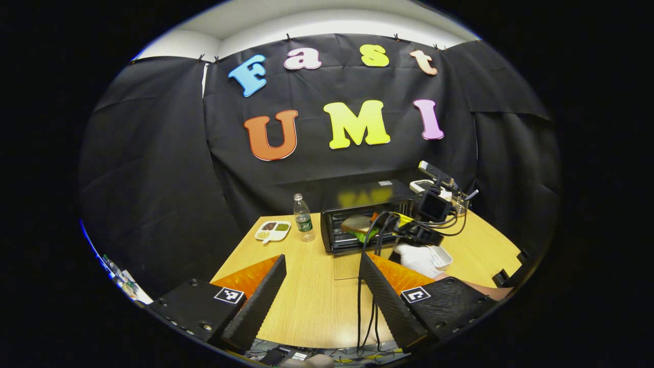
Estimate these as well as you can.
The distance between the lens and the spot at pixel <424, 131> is 30.0 inches.
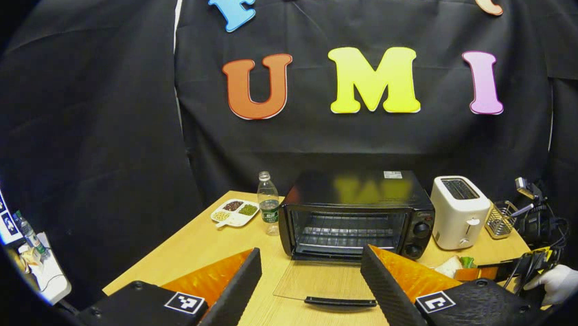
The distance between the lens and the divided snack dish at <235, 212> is 27.9 inches.
